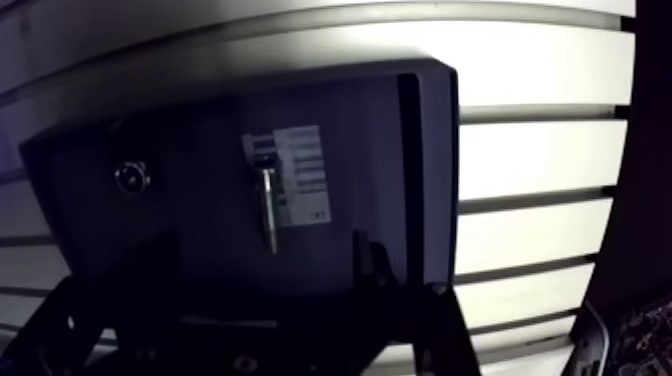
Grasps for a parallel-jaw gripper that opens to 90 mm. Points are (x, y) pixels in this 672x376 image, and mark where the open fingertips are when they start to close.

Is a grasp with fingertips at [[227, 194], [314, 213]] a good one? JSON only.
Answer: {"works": true}

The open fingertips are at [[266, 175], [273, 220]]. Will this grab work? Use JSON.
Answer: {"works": false, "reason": "too_narrow"}

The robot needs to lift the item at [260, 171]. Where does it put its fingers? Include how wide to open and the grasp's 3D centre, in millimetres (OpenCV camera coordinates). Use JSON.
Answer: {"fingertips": [[236, 205], [302, 205]], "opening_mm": 33, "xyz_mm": [-30, 3, 184]}

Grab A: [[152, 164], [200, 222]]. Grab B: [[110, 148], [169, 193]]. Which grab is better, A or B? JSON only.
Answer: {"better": "B", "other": "finger_hits_object"}

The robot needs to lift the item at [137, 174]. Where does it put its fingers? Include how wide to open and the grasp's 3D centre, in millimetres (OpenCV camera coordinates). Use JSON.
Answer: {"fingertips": [[113, 143], [162, 200]], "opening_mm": 39, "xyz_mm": [-98, -13, 175]}

